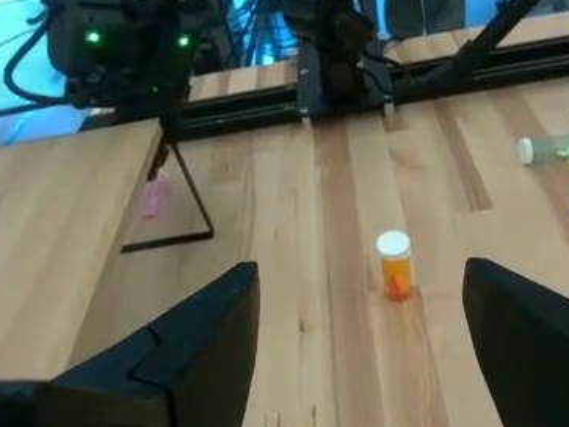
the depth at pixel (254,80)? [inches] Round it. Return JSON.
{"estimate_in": 31}
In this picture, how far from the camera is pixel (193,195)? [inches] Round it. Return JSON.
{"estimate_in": 22}
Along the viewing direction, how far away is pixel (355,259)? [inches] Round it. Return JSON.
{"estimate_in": 19}
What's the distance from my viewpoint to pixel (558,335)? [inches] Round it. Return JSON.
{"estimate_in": 3}
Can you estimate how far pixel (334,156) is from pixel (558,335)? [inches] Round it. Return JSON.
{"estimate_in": 21}
